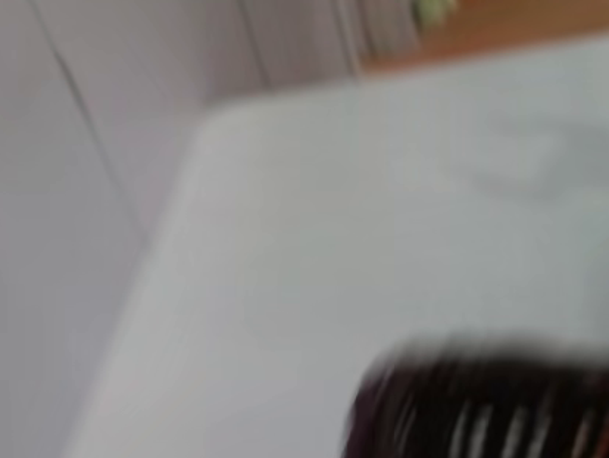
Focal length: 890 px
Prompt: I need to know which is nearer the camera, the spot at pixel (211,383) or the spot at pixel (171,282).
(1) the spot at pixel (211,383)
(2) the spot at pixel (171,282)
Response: (1) the spot at pixel (211,383)

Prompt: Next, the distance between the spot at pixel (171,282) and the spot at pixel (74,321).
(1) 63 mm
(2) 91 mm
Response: (2) 91 mm

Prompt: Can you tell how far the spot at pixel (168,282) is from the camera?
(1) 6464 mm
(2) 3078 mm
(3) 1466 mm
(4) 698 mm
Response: (4) 698 mm

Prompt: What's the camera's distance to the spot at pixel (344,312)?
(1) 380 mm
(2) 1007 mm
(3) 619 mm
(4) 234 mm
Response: (3) 619 mm

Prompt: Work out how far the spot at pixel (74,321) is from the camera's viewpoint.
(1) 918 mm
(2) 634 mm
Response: (2) 634 mm

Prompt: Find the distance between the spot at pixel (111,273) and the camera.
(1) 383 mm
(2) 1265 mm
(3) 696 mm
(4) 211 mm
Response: (3) 696 mm

